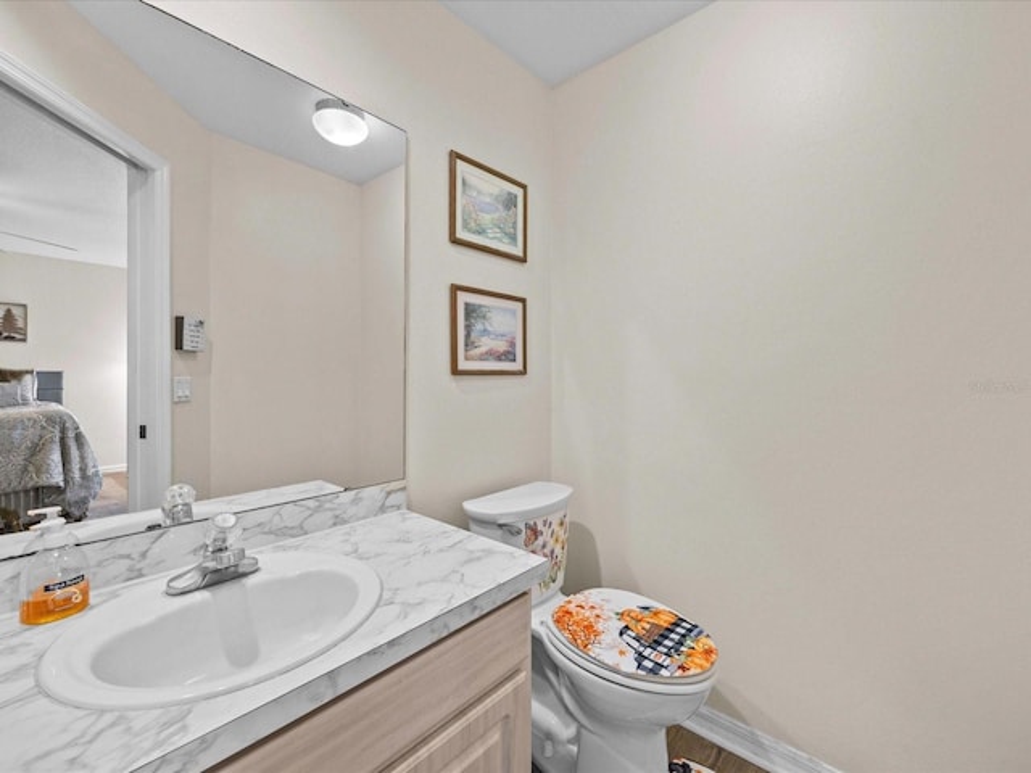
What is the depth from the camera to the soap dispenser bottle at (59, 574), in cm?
73.3
